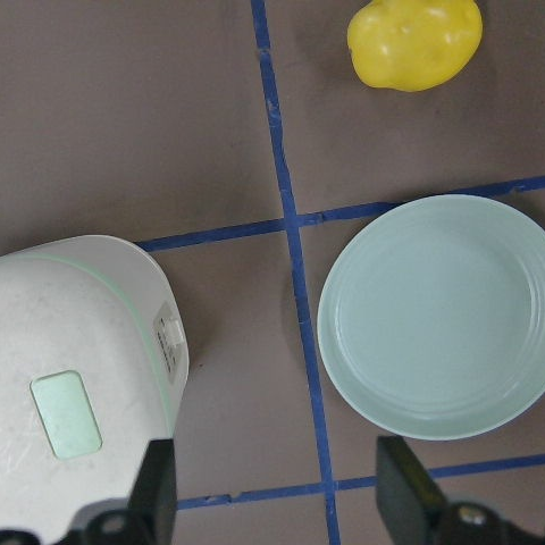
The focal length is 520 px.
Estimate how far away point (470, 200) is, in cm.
39.8
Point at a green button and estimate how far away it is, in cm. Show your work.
Location: (59, 394)
Endpoints: (53, 374), (80, 455)
Size in the image = √((80 − 53)² + (455 − 374)²) = 85 px
Real size ≈ 4.5 cm
Distance = focal length × real size / size in the image = 520 × 4.5 / 85 = 27.5 cm
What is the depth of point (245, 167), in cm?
42.1
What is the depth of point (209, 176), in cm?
42.3
